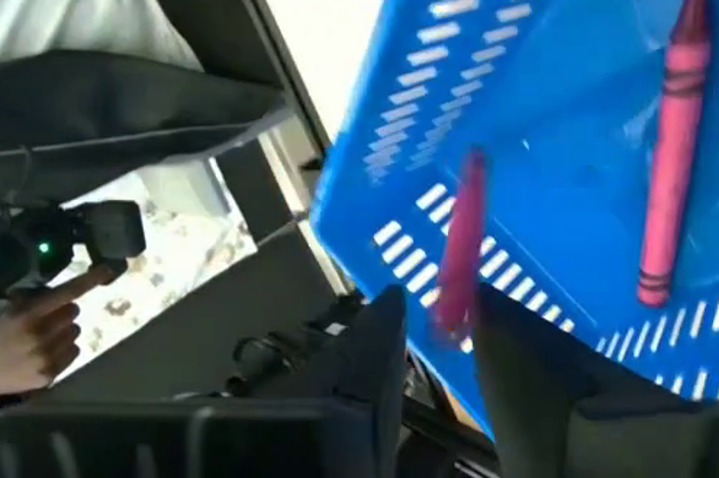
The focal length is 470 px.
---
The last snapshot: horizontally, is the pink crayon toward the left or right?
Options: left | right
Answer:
right
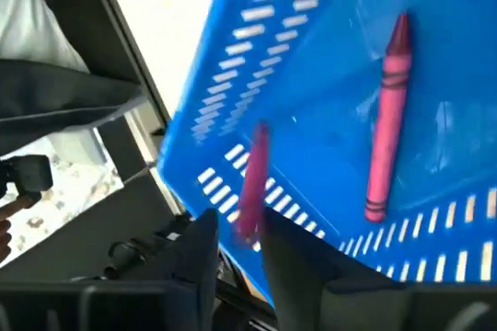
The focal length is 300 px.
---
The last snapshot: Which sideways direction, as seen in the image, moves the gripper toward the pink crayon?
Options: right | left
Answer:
right
